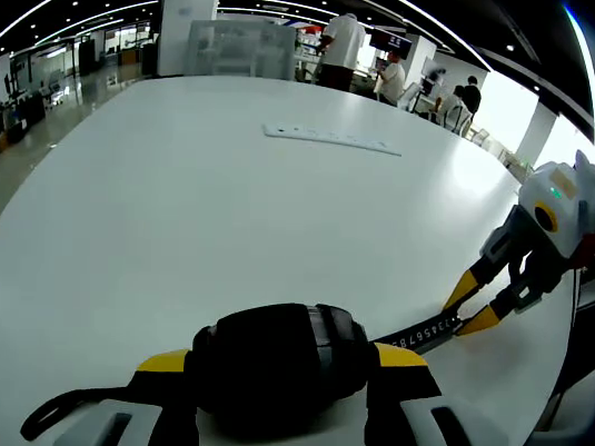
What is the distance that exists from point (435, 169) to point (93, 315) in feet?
2.026

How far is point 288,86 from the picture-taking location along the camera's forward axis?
0.708 meters

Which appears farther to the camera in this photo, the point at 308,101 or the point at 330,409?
the point at 308,101

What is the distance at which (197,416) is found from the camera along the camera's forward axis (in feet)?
0.318

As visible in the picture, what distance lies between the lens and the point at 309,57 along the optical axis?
2993mm

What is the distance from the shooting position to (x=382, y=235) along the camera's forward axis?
0.827 feet

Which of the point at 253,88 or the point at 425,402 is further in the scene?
the point at 253,88

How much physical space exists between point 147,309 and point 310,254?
0.144 metres

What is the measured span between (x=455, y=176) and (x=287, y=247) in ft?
1.681

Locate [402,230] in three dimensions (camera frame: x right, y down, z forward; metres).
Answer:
(0.127, 0.008, 0.268)

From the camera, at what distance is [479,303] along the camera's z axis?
0.694 ft

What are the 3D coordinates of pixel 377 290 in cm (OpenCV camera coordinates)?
(7.2, 6.0, 19.7)

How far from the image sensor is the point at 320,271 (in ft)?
0.651

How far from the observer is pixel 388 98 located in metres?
2.801

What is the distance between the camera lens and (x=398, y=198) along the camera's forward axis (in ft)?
1.052

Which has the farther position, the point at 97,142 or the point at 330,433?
the point at 97,142

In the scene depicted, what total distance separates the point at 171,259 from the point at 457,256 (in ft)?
1.084

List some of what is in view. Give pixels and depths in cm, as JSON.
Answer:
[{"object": "black tape measure case", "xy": [283, 367], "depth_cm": 7.2}]
